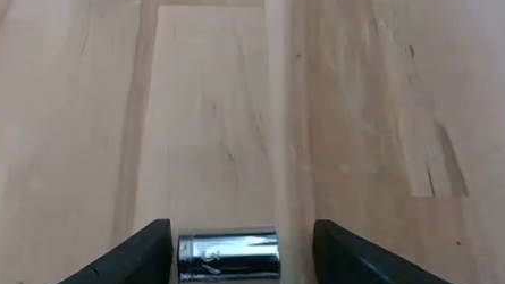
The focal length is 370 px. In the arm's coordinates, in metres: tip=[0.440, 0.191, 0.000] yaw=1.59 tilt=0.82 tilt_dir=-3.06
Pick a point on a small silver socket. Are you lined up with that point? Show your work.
Small silver socket: at (229, 260)
Where the gripper would land if lowered straight down: (242, 232)
Error right in the picture ~ -0.004 m
Error up in the picture ~ -0.011 m
Picture right, in the arm's axes = (cos(yaw), sin(yaw)) = (cos(1.59), sin(1.59)) = (-0.019, 1.000)
Picture up, in the arm's axes = (-sin(yaw), cos(yaw)) = (-1.000, -0.019)
Move = error right * picture right + error up * picture up = -0.004 * (-0.019, 1.000) + (-0.011) * (-1.000, -0.019) = (0.011, -0.004) m
Target = tip + move = (0.440, 0.191) + (0.011, -0.004) = (0.451, 0.187) m
Length of the move = sqrt(0.011**2 + (-0.004)**2) = 0.012 m
Lined up (within 0.02 m)? 0.012 < 0.02, so yes
